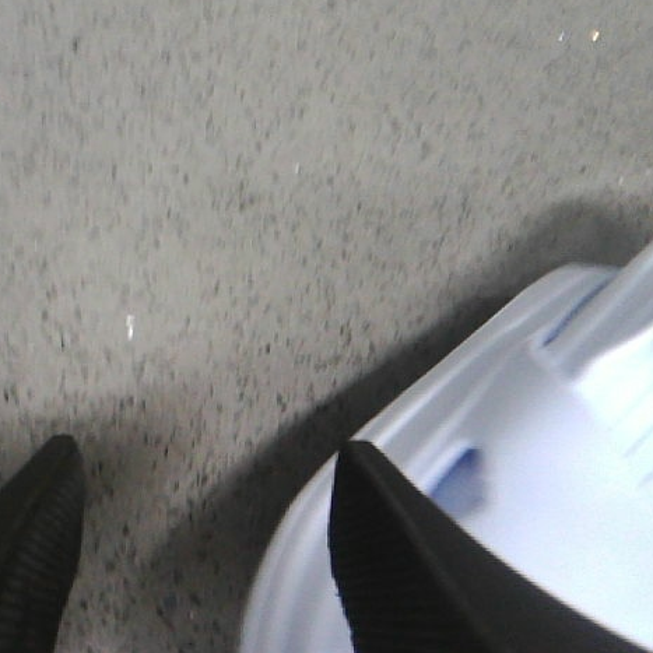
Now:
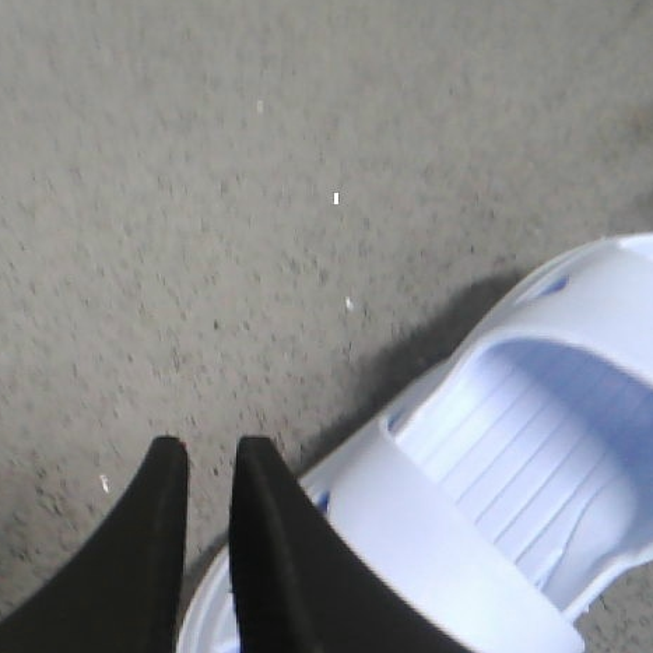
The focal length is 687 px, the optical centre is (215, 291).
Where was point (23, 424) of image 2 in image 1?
[37, 227]
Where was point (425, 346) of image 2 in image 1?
[521, 265]
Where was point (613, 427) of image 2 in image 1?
out of view
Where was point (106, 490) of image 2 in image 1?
[133, 340]
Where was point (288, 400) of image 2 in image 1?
[365, 287]
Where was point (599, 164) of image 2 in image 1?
out of view
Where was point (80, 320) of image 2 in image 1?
[131, 115]
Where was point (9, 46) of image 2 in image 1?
out of view
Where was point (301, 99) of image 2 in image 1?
out of view
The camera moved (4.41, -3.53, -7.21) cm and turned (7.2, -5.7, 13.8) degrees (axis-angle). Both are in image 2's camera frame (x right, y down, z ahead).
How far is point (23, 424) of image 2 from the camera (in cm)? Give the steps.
In image 1: (37, 227)
Lens distortion: small
With the camera's turn undone = (37, 227) rotated by (-7.2, 5.7, -13.8) degrees = (108, 348)
Disparity in x = 108 - 23 = 85 px
Pixels from centre = 108 - 215 = -107 px
Depth = (focal length * move right - pixels from centre * move ahead) / disparity = (687 * 4.41 - (-107) * (-7.21)) / 85 = (3029.67 - 771.47) / 85 = 2258.2 / 85 = 26.6 cm
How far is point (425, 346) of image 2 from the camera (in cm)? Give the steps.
In image 1: (521, 265)
Lens distortion: small
With the camera's turn undone = (521, 265) rotated by (-7.2, 5.7, -13.8) degrees = (600, 267)
Disparity in x = 600 - 425 = 175 px
Pixels from centre = 600 - 215 = 385 px
Depth = (focal length * move right - pixels from centre * move ahead) / disparity = (687 * 4.41 - 385 * (-7.21)) / 175 = (3029.67 - (-2775.85)) / 175 = 5805.52 / 175 = 33.2 cm
